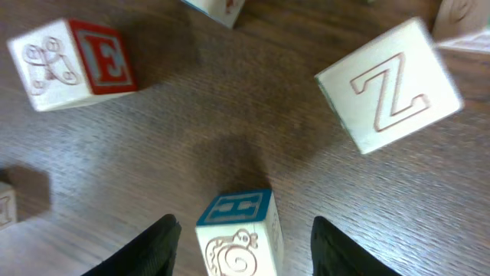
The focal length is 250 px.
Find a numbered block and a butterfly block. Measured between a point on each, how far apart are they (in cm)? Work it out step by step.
Numbered block: at (390, 91), depth ≈ 7.5 cm
Butterfly block: at (69, 54), depth ≈ 9.6 cm
Offset in the image plane ≈ 11.4 cm
Depth offset = 9.6 − 7.5 = 2.1 cm
Distance = √(offset in the image plane² + depth offset²) = √(11.4² + 2.1²) = 11.6 cm
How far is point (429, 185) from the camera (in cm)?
10.6
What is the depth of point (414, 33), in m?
0.07
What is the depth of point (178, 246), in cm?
14.4
